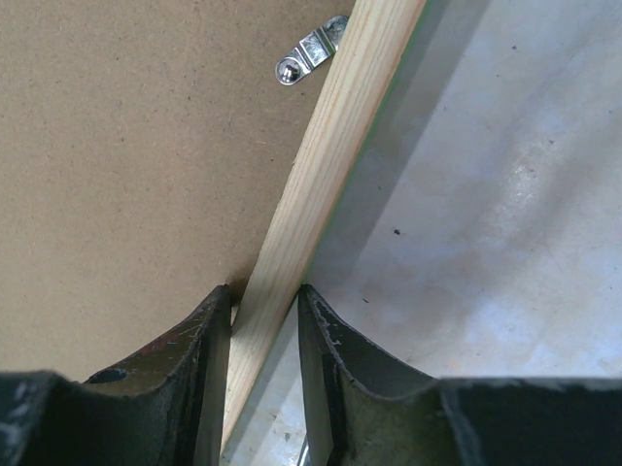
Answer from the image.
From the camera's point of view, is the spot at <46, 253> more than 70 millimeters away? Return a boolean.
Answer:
true
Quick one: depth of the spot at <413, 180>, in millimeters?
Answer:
~129 millimeters
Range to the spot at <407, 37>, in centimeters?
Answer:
~10.3 centimeters
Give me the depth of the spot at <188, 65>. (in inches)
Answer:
~4.9 inches
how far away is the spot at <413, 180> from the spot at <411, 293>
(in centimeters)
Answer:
~3.8 centimeters
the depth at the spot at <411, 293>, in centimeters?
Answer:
~14.2 centimeters
